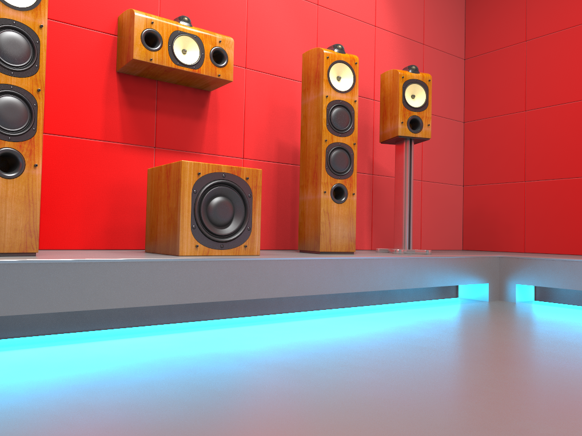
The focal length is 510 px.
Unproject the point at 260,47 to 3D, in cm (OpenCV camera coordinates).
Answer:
(-17, -96, 284)

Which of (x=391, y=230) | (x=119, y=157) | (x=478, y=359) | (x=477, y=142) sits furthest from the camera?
(x=477, y=142)

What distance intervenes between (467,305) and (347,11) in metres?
1.97

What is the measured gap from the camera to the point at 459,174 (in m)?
3.93

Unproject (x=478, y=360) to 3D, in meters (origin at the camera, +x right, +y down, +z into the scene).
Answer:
(0.52, 0.40, 1.42)

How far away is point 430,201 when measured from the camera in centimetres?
372

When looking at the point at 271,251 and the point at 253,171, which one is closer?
the point at 253,171

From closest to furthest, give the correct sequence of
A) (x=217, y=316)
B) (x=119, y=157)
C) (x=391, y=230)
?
(x=217, y=316), (x=119, y=157), (x=391, y=230)

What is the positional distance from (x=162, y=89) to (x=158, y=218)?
0.78 m

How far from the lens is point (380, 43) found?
11.2ft

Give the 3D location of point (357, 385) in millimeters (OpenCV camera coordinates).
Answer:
(150, 382, 1153)

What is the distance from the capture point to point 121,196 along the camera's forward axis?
2369mm

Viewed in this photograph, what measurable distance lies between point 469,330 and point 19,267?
152 centimetres

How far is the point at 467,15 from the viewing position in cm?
398

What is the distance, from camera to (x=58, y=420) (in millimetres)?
899

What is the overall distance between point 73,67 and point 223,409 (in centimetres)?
184

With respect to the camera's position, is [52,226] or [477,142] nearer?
[52,226]

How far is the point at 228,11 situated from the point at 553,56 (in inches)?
87.5

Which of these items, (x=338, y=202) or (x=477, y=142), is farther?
(x=477, y=142)

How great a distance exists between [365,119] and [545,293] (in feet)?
4.92

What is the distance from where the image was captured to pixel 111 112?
235 centimetres

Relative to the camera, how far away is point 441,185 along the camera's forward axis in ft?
12.5

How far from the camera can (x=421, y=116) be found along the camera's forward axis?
280 cm
